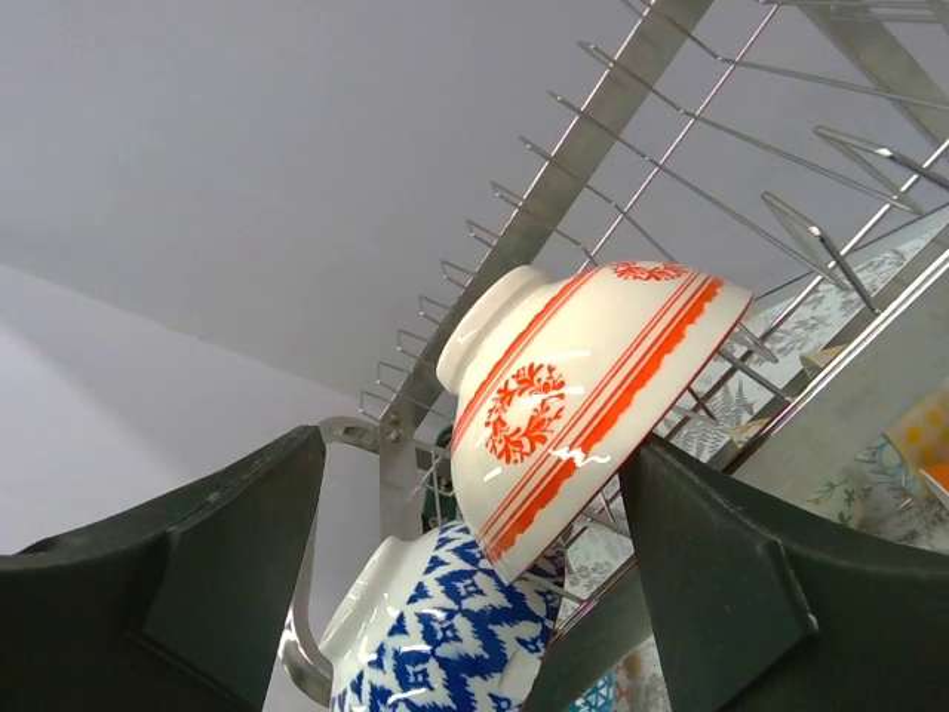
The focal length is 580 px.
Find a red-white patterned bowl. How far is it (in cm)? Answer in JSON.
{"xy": [565, 371], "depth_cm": 13.8}
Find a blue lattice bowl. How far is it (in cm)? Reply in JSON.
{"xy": [430, 634], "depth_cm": 18.0}
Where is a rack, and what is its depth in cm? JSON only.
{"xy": [822, 419], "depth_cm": 13.9}
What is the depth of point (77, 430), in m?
0.820
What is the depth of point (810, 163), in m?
0.505
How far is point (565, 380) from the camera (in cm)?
13.7
